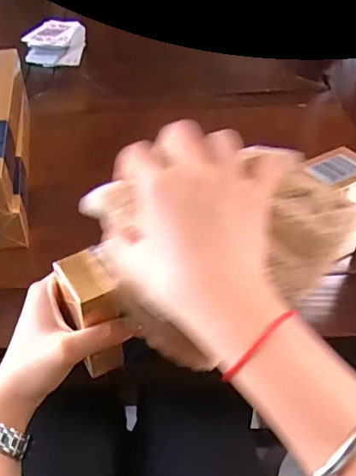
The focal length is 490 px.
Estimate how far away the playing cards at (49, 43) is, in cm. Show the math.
Opposite edges: (20, 40), (85, 40)
Real span ≈ 10.2 cm
Span in pixels = 85 - 20 = 65 px
Distance from the camera = focal length * real span / span in pixels = 490 * 10.2 / 65 = 76.9 cm
